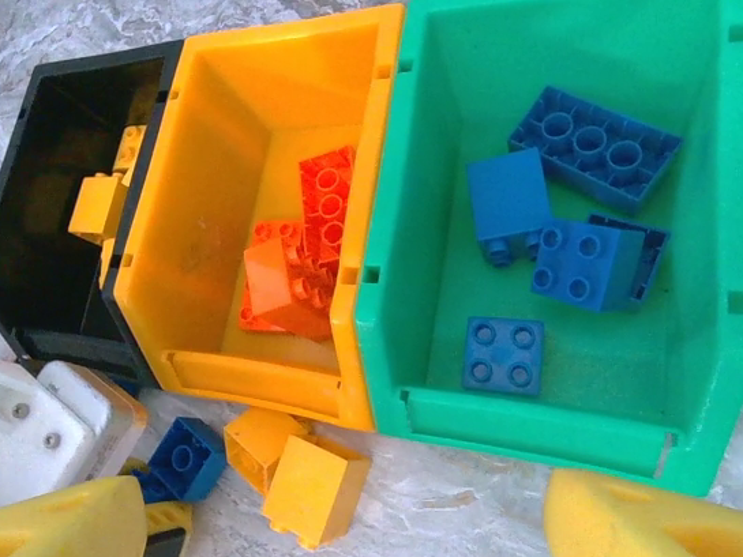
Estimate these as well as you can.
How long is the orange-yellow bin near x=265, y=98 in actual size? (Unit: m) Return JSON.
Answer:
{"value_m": 0.180}
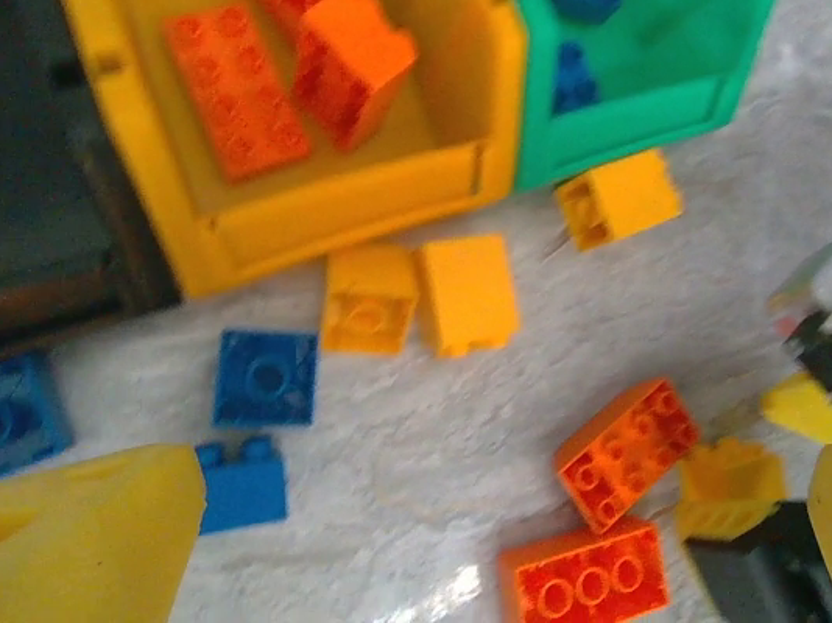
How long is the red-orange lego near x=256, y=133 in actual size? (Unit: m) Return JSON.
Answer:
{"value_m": 0.064}
